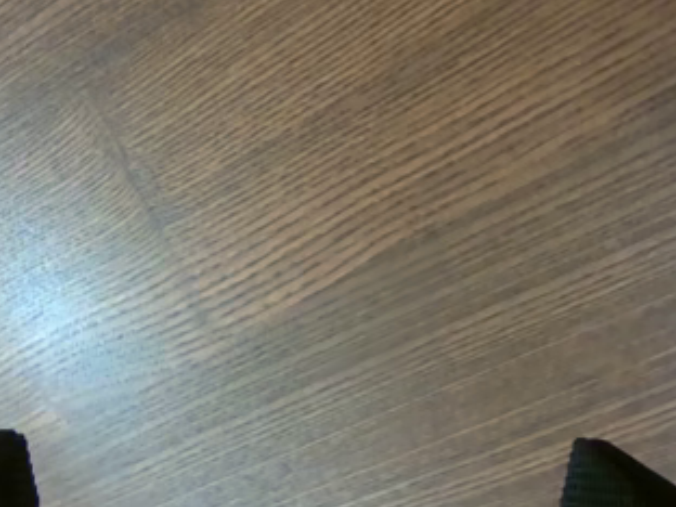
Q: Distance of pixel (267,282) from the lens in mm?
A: ~241mm
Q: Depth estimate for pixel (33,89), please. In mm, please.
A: ~241mm
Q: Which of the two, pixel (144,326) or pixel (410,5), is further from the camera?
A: pixel (144,326)
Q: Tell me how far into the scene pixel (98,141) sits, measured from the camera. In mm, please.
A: ~241mm
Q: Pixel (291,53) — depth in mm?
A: ~224mm
